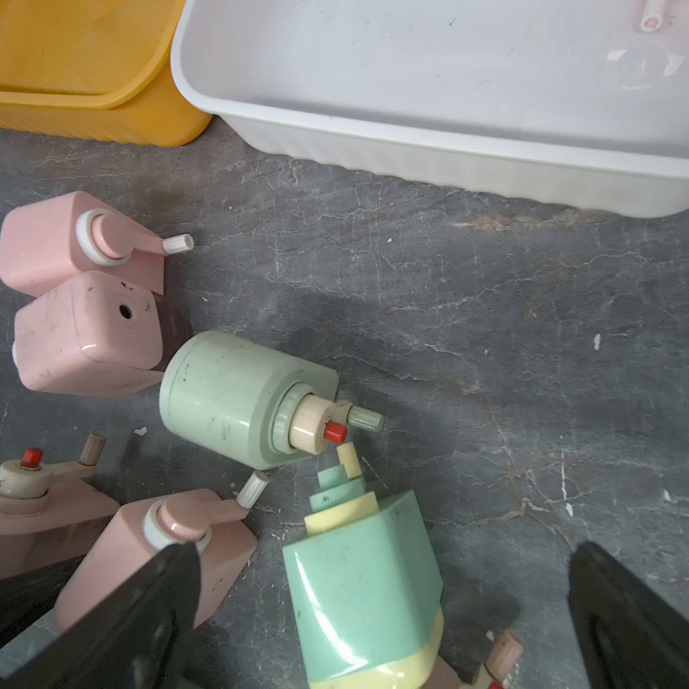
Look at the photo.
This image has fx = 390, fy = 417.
Check the distance from my fingertips to the white tray at (x=529, y=99).
27.8 cm
Distance the end effector must still advance to draw even with the pink pencil sharpener at (x=89, y=340)?
13.2 cm
How far do I shift left or right to line up with the pink pencil sharpener at (x=89, y=340)?
Left by 16.8 cm
